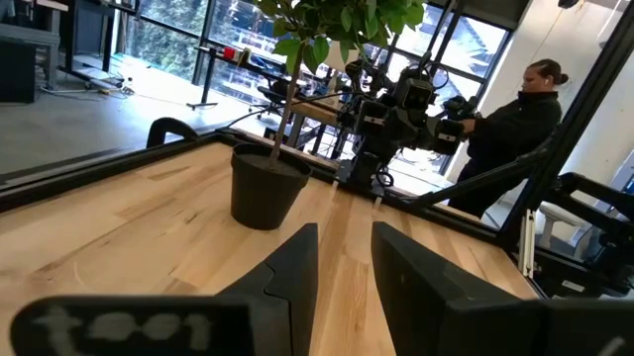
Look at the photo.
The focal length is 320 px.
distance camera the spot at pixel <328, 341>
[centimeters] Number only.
32.0

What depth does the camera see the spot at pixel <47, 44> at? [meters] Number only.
3.040

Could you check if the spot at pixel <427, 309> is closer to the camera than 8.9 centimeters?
yep

